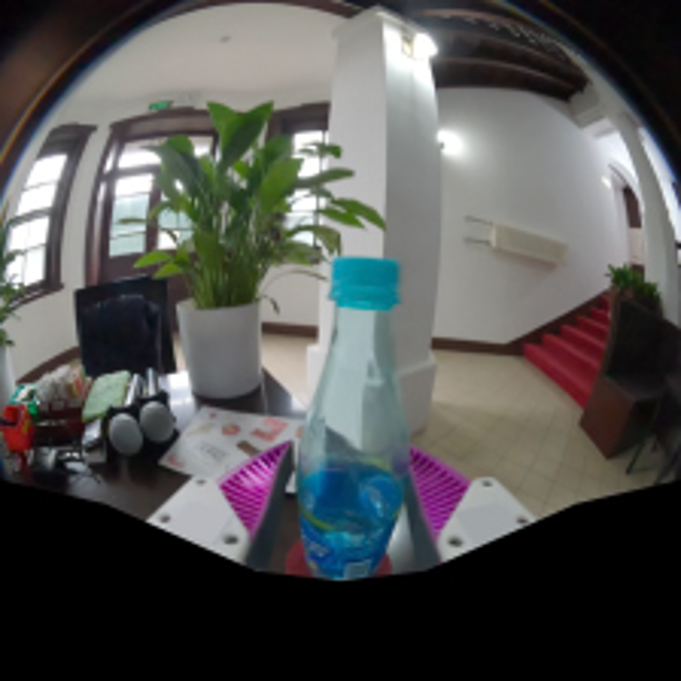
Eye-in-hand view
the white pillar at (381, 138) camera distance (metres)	0.8
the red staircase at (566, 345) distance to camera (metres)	2.1
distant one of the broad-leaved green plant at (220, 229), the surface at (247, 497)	broad-leaved green plant at (220, 229)
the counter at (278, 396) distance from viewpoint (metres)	0.5
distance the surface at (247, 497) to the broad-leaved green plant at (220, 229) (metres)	0.4
